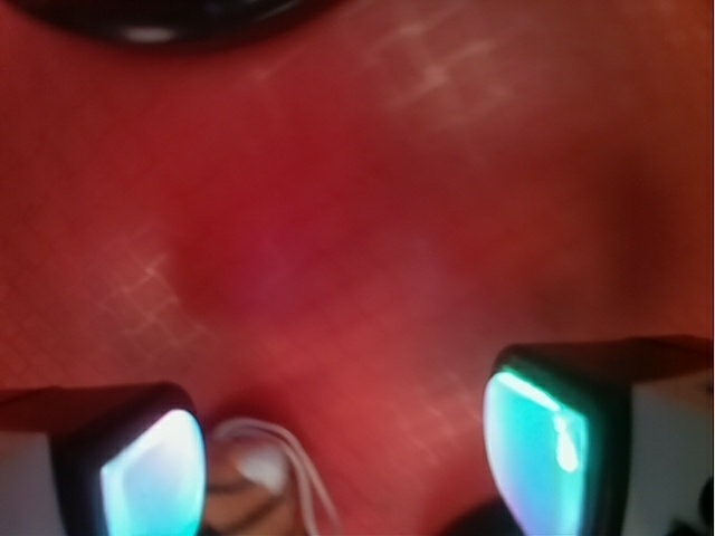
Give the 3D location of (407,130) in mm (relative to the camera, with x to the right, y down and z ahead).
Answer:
(14, -30, 78)

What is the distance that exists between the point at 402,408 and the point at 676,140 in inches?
3.65

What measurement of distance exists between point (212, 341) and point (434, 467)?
74mm

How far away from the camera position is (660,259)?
84 mm

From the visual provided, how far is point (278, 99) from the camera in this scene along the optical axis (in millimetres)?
77

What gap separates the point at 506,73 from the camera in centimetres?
7.3

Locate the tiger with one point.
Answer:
(260, 481)

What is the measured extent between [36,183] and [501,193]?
0.111 metres

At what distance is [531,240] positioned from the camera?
84 millimetres

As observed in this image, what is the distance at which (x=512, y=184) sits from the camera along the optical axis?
80mm

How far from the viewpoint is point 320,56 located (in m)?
0.073

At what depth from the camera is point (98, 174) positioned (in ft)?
0.274

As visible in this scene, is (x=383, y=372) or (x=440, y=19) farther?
(x=383, y=372)

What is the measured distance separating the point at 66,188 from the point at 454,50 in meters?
0.093

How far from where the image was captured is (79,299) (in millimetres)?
95

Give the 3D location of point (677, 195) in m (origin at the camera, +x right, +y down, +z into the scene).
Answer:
(0.079, -0.018, 0.079)
